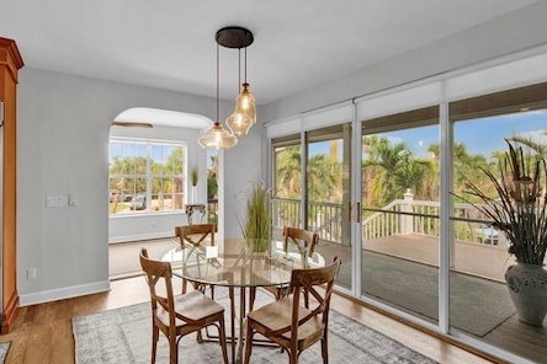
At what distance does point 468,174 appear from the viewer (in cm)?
281

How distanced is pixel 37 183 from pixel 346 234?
356cm

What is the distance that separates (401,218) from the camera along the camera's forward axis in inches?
131

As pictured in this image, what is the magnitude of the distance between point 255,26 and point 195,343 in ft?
8.47

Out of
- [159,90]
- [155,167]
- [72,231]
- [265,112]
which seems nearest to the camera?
[72,231]

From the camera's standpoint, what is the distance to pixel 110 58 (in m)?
2.87

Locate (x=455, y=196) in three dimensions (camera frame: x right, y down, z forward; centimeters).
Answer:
(153, 11, 287)

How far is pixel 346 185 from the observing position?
3859 millimetres

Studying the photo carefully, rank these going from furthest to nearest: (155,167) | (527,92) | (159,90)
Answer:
1. (155,167)
2. (159,90)
3. (527,92)

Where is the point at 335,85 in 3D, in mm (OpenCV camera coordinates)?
(720, -1170, 3824)

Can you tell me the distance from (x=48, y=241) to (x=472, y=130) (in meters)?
4.27

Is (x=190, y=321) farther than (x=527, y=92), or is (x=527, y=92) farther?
(x=527, y=92)

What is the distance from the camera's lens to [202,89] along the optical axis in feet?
13.2

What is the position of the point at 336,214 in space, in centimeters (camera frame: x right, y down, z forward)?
(76, 40, 403)

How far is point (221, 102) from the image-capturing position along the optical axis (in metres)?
4.64

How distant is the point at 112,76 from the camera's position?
341 cm

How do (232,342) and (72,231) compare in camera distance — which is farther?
(72,231)

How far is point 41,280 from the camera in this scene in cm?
314

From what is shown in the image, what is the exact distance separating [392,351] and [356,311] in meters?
0.76

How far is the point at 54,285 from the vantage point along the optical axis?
323cm

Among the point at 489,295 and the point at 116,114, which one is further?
the point at 116,114

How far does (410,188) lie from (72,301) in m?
3.76

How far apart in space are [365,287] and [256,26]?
9.63 ft
